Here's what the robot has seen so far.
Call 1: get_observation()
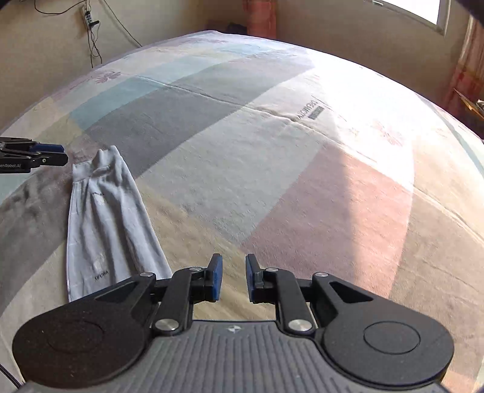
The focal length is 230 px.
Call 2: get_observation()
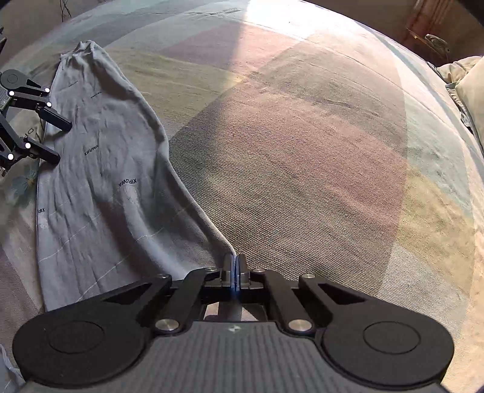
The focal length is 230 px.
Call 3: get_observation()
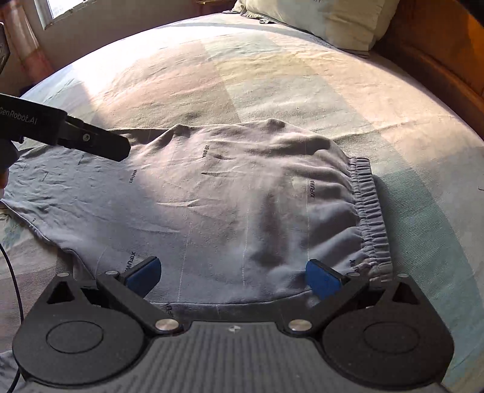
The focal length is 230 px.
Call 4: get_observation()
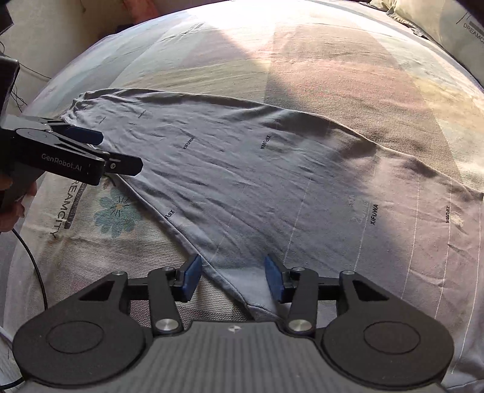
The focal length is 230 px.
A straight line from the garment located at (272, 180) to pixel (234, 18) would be 24.9in long.
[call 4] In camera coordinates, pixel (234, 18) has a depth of 19.7in.
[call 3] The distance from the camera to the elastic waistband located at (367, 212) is 6.5in.
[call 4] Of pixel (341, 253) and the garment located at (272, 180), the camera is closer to pixel (341, 253).
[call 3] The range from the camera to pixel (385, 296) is 2.6in.
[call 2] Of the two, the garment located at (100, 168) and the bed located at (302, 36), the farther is the bed.
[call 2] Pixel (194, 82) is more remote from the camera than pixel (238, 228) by 3.3in.
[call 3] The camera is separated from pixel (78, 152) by 10.9in.
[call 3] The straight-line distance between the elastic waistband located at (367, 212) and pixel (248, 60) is 14.9in.
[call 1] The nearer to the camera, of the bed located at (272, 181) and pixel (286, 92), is the bed located at (272, 181).
